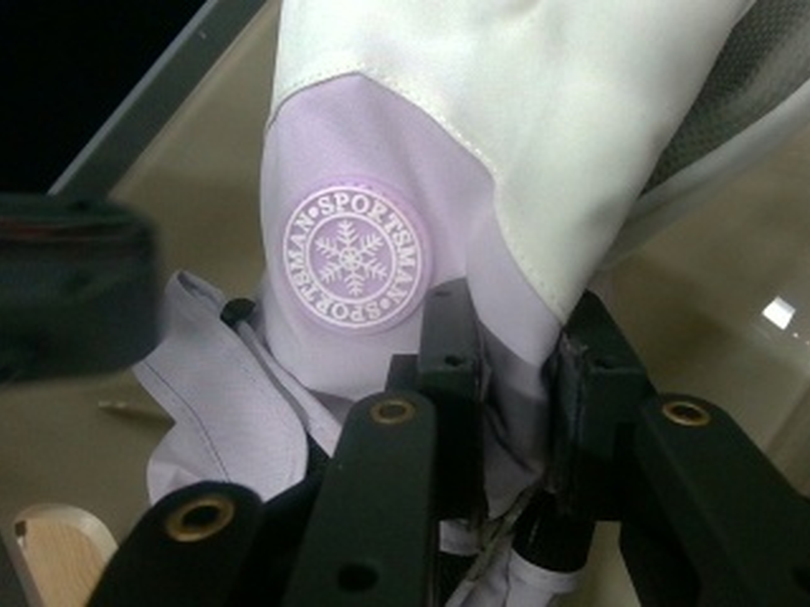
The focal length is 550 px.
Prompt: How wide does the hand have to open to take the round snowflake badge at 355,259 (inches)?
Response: 0.9

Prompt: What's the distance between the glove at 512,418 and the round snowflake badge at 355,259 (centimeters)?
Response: 3.6

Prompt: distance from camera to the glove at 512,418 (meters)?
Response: 0.088

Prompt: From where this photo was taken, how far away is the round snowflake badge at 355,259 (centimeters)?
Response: 8.8

